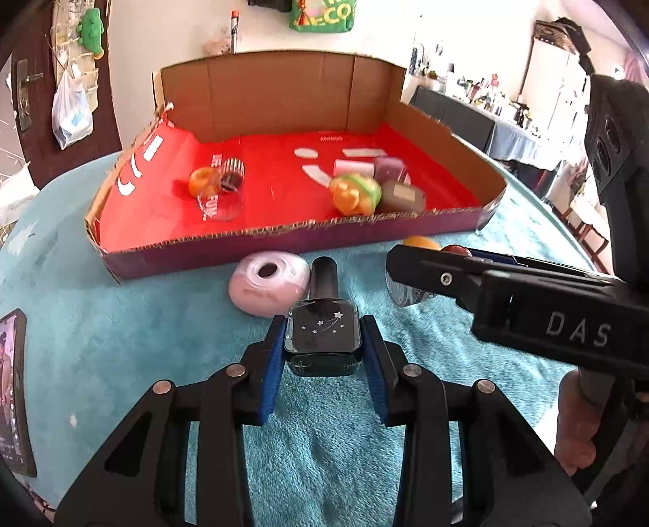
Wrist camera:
Prompt: Looking at the dark bottle at (x=323, y=330), how wide is it?
a. 6 cm
b. 12 cm
c. 3 cm
Response: c

Prompt: Say which is nearer to the lens: the box or the dark bottle at (x=323, y=330).
a. the dark bottle
b. the box
Response: a

